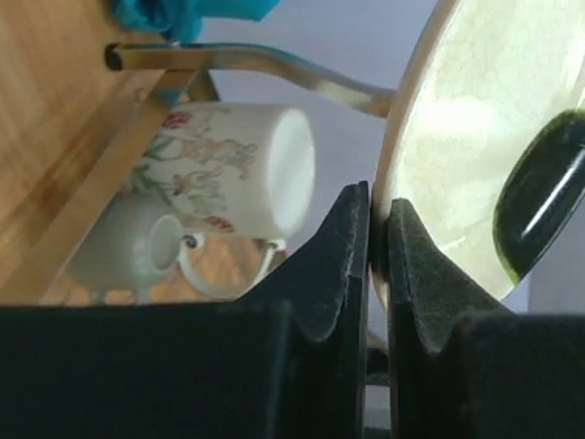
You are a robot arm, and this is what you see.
> If a crop mistakenly cut the part of the cream plate at (x=542, y=31) out of the photo, which half was kept, left or right?
left
> Which vertical edge of the frame is the closest one to the cream plate at (x=542, y=31), left or right?
right
